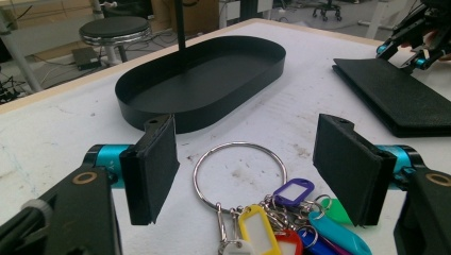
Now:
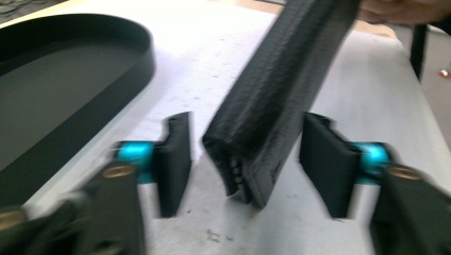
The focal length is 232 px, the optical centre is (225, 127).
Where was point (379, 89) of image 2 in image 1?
out of view
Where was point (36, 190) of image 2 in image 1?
[233, 110]
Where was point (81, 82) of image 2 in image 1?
[241, 71]
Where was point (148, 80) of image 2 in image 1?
[280, 74]
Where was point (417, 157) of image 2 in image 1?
out of view
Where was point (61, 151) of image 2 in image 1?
[244, 95]
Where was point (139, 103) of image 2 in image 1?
[276, 85]
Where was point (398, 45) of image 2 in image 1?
out of view
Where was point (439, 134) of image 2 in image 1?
out of view
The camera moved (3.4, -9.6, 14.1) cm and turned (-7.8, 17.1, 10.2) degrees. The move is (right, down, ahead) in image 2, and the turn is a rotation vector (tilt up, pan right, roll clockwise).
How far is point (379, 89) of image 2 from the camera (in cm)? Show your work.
Same point in image 1: out of view, so can't triangulate
Depth by eye ≈ 25.5 cm
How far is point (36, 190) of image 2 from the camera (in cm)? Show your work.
Same point in image 1: (233, 110)
Lens distortion: small
With the camera's turn undone = (233, 110) rotated by (7.8, -17.1, -10.2) degrees = (156, 82)
Shift in x = 156 − 36 = 120 px
Pixels from centre = 156 − 225 = -69 px
Depth = (focal length × move right − pixels from centre × move ahead) ÷ shift = (232 × 3.4 − (-69) × 14.1) ÷ 120 = (788.8 − (-972.9)) ÷ 120 = 1761.7 ÷ 120 = 14.7 cm
